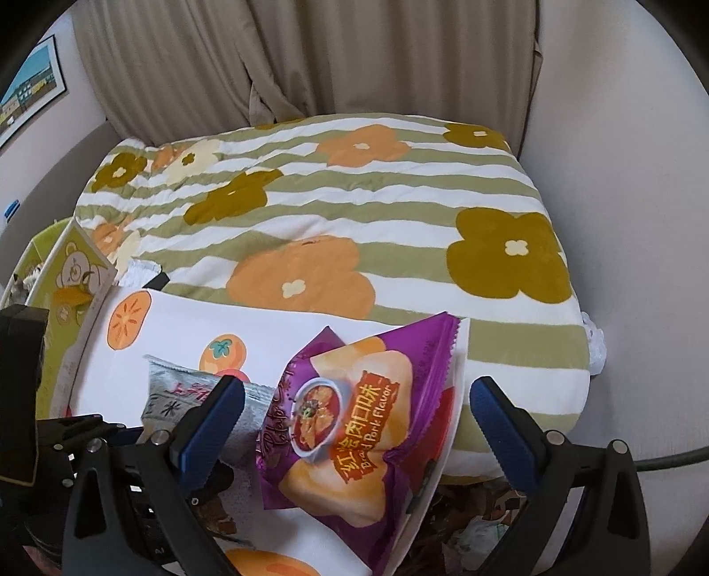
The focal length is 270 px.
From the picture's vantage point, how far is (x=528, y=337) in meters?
0.358

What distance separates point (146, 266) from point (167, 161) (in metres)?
0.718

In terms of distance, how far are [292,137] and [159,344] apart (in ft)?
2.784

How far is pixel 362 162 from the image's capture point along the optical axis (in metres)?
0.674

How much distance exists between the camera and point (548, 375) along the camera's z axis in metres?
0.322

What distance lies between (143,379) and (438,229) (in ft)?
1.726

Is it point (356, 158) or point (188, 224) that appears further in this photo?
point (356, 158)

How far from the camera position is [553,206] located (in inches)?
25.98

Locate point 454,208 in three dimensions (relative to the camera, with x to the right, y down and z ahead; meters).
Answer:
(0.211, -0.201, 0.532)

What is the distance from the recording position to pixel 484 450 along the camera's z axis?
304mm

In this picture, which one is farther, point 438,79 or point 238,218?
point 438,79

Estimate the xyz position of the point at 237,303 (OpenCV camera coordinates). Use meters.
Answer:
(-0.218, 0.001, 0.472)

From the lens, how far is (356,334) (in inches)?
7.99

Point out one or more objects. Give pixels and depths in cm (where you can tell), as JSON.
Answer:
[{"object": "green-striped flower quilt", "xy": [337, 213], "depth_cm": 56.5}, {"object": "purple braised-pork chip bag", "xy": [355, 426], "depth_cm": 10.2}, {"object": "green bear-print box", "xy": [75, 284]}]

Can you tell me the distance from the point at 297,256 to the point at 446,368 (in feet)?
1.430

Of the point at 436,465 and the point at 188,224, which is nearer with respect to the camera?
the point at 436,465

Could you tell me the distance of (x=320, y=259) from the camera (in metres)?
0.502

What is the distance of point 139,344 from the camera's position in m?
0.223
